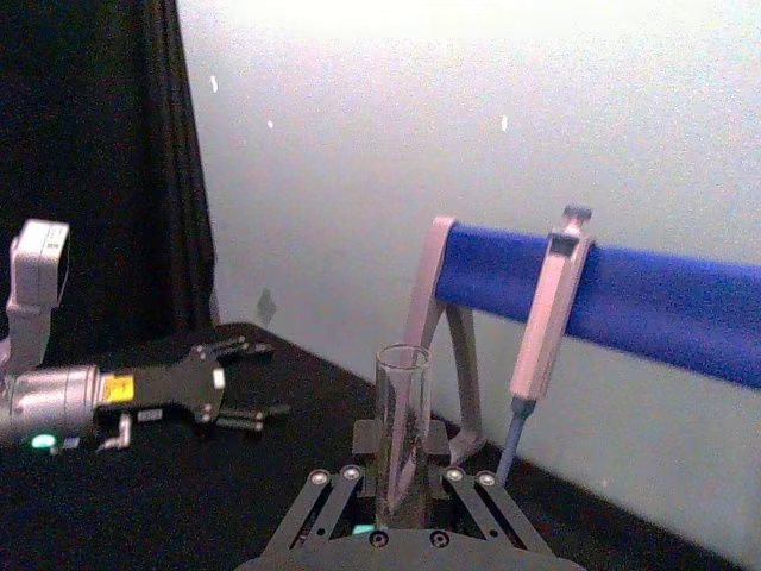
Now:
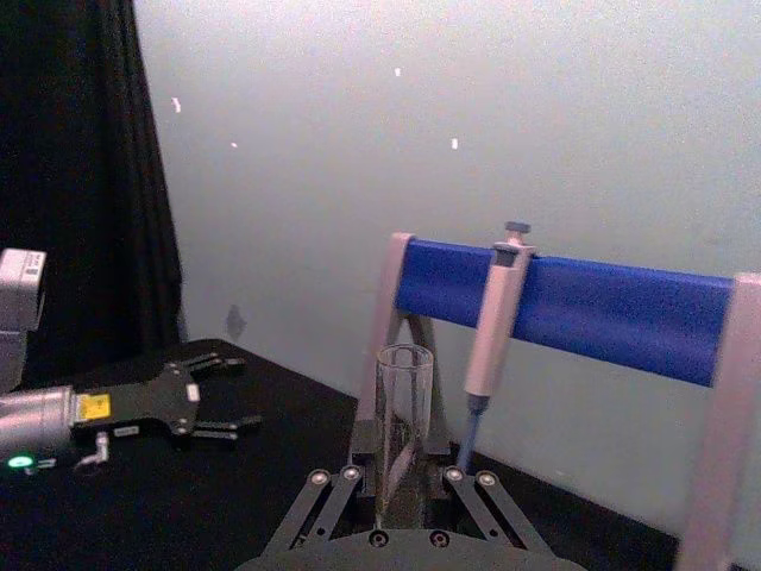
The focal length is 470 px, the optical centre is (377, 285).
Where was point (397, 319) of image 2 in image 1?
[436, 309]
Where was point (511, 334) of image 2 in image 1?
[564, 331]
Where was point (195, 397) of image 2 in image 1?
[221, 384]
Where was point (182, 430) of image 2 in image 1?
[207, 417]
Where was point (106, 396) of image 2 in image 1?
[130, 378]
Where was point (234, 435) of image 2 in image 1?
[260, 426]
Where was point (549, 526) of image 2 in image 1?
[594, 541]
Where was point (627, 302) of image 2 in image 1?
[704, 300]
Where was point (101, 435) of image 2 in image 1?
[124, 419]
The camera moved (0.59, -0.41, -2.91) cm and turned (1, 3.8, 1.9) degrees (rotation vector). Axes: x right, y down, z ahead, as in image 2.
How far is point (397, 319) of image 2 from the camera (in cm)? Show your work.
Same point in image 1: (436, 309)
Lens distortion: small
Without the rotation = (436, 309) rotated by (-1, -3.8, -1.9) degrees = (405, 316)
Disparity in x = 405 - 397 = 8 px, too small to triangulate
Depth ≈ 45.9 cm
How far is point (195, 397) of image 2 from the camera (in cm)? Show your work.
Same point in image 1: (221, 384)
Lens distortion: small
Without the rotation = (221, 384) rotated by (-1, -3.8, -1.9) degrees = (189, 401)
Disparity in x = 189 - 195 = -6 px, too small to triangulate
Depth ≈ 42.2 cm
